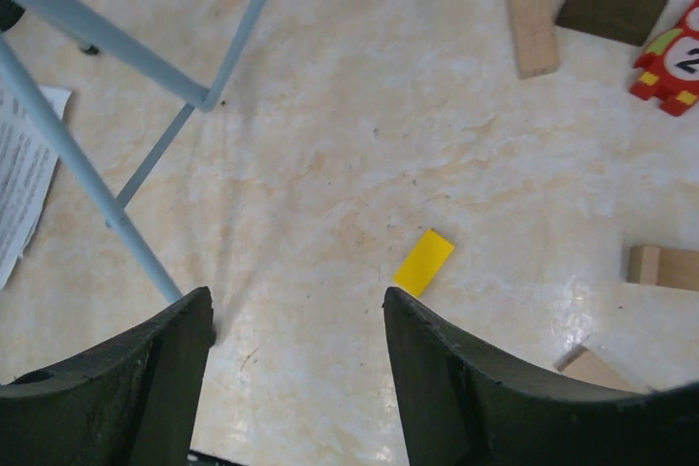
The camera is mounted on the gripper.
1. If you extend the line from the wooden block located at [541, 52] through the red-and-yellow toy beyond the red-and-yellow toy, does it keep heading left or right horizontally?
right
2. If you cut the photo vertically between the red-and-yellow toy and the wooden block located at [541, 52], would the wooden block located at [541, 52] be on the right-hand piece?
no
